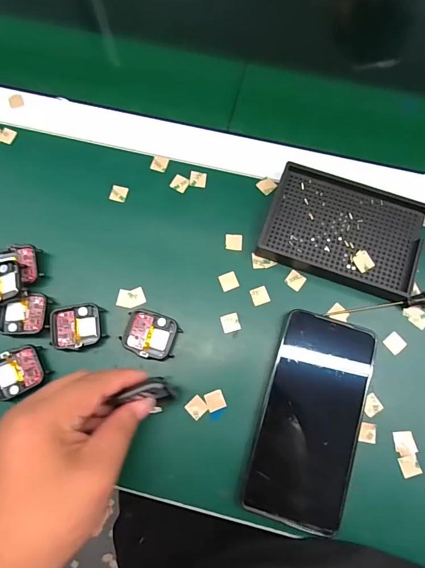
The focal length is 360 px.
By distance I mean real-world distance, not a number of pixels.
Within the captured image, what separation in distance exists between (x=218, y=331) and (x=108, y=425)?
121mm

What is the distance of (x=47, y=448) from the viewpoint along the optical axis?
21.1 centimetres

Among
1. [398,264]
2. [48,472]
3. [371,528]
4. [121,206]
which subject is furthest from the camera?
[121,206]

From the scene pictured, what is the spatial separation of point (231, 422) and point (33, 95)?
1.269 ft

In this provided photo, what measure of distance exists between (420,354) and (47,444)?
11.78 inches

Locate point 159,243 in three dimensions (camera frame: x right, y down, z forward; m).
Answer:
(-0.050, -0.039, 0.347)

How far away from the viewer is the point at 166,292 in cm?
33.6

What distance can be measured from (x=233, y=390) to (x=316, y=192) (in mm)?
196

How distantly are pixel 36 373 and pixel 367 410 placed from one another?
0.284 metres

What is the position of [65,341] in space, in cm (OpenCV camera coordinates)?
(-12.8, 5.0, 31.5)

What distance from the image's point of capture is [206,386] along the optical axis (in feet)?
1.031

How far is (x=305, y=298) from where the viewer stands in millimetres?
331

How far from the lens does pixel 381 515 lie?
0.927 feet

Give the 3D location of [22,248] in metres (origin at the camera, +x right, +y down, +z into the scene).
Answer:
(-0.175, -0.032, 0.335)

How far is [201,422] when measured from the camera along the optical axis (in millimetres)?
307

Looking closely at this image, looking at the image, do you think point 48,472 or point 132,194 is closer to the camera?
point 48,472

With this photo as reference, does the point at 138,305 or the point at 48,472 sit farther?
the point at 138,305

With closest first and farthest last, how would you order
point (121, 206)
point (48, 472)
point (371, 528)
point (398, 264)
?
1. point (48, 472)
2. point (371, 528)
3. point (398, 264)
4. point (121, 206)

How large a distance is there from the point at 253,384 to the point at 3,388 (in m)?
0.210

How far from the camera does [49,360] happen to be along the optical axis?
12.41 inches

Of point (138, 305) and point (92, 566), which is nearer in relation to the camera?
point (138, 305)

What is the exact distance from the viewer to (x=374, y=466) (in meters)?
0.294

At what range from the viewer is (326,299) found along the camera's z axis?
0.331 metres
